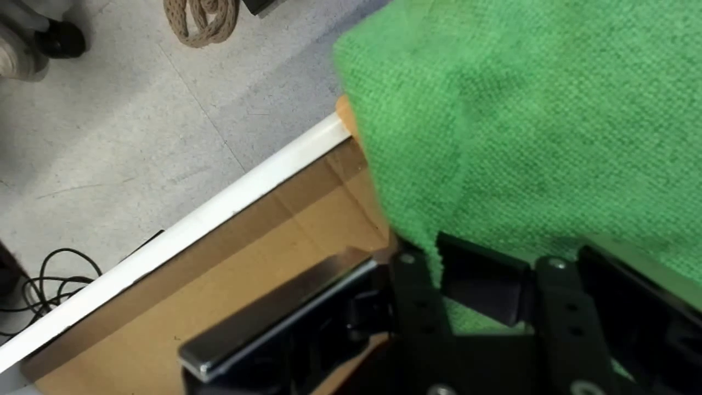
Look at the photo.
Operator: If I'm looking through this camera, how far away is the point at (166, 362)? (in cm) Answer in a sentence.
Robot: The z-distance from the camera to the point at (166, 362) is 30.9 centimeters.
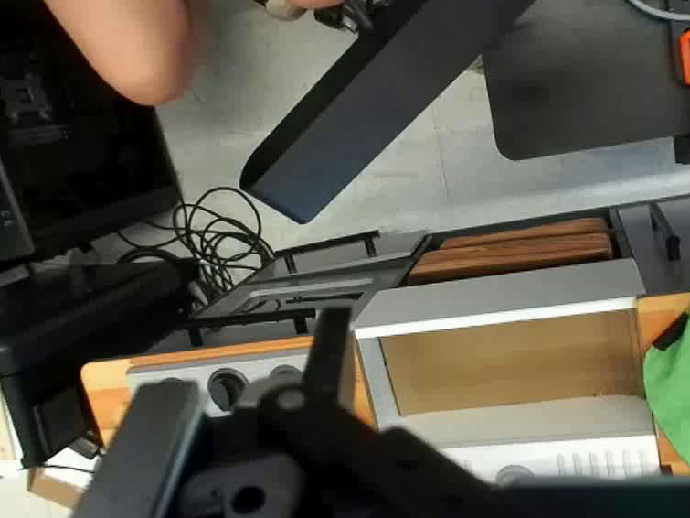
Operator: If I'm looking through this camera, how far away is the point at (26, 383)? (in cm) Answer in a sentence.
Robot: The z-distance from the camera to the point at (26, 383) is 109.2 centimeters.
